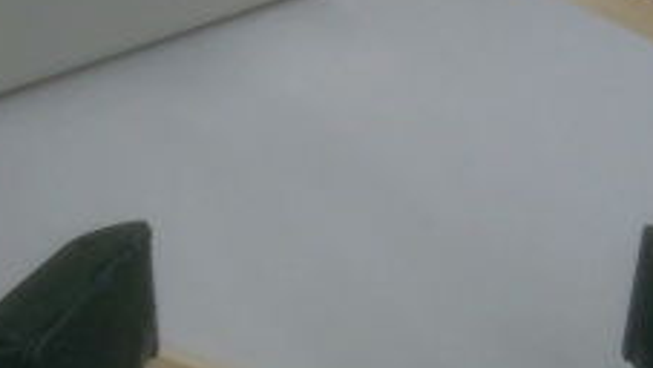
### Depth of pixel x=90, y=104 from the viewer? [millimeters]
323 millimeters or so.

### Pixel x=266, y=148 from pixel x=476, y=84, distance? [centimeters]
The distance is about 12.1 centimeters.

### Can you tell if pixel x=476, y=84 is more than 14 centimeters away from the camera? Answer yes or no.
yes

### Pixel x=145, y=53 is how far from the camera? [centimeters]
Around 35.6 centimeters.

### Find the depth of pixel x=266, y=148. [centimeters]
About 30.1 centimeters from the camera.

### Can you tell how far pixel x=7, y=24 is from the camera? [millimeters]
It's about 304 millimeters away.

